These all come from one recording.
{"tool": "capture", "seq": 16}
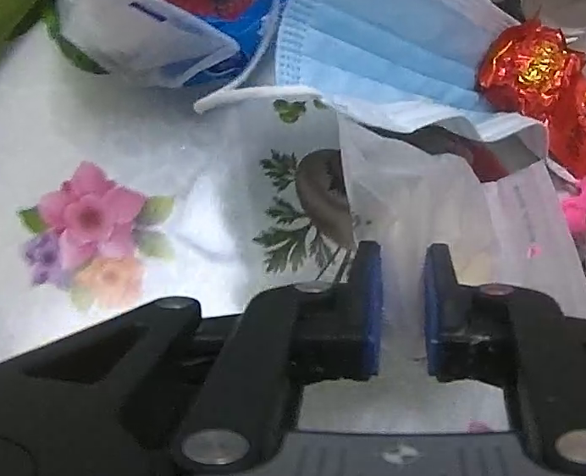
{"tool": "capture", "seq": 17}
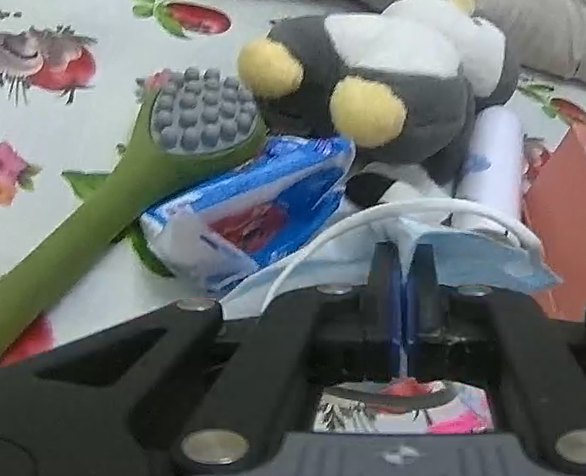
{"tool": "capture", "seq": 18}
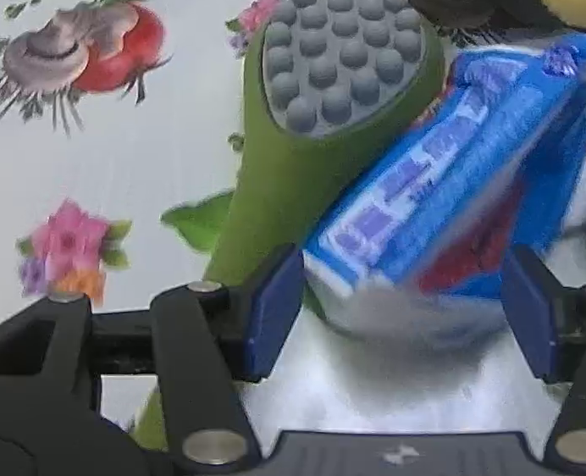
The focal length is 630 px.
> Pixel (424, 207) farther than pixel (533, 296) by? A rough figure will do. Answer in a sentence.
Measured from the camera, pixel (424, 207) sits behind pixel (533, 296) by 90 millimeters.
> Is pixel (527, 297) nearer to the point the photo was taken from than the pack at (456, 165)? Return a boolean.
True
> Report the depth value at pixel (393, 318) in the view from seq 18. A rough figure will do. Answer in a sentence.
The distance between the lens and pixel (393, 318) in the view from seq 18 is 217 millimeters.
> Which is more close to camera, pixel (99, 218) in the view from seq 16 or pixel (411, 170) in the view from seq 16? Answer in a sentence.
Comparing pixel (99, 218) in the view from seq 16 and pixel (411, 170) in the view from seq 16, the smaller distance from the camera belongs to pixel (411, 170) in the view from seq 16.
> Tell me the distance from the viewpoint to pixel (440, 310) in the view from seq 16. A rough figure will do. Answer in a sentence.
From the look of it, pixel (440, 310) in the view from seq 16 is 109 millimeters from the camera.
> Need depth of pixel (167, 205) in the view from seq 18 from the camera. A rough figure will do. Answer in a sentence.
The distance between the lens and pixel (167, 205) in the view from seq 18 is 304 millimeters.
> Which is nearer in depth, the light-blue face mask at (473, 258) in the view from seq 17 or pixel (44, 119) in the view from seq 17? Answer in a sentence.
Between the light-blue face mask at (473, 258) in the view from seq 17 and pixel (44, 119) in the view from seq 17, the one closer to the camera is the light-blue face mask at (473, 258) in the view from seq 17.
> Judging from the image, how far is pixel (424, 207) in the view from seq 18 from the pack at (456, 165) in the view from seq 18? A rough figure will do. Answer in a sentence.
The 3D distance between pixel (424, 207) in the view from seq 18 and the pack at (456, 165) in the view from seq 18 comes to 20 millimeters.
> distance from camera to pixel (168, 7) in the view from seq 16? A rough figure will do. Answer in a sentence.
The depth of pixel (168, 7) in the view from seq 16 is 198 millimeters.
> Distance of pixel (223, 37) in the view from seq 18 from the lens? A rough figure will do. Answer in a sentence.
The distance between the lens and pixel (223, 37) in the view from seq 18 is 353 millimeters.
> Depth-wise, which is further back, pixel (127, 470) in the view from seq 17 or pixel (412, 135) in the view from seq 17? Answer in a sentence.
Out of pixel (127, 470) in the view from seq 17 and pixel (412, 135) in the view from seq 17, the one further from the camera is pixel (412, 135) in the view from seq 17.
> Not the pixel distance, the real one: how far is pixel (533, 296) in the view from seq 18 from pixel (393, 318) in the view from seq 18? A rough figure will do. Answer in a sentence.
A straight line from pixel (533, 296) in the view from seq 18 to pixel (393, 318) in the view from seq 18 would be 105 millimeters long.
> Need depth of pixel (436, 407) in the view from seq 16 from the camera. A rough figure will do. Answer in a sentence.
The z-distance from the camera to pixel (436, 407) in the view from seq 16 is 236 millimeters.
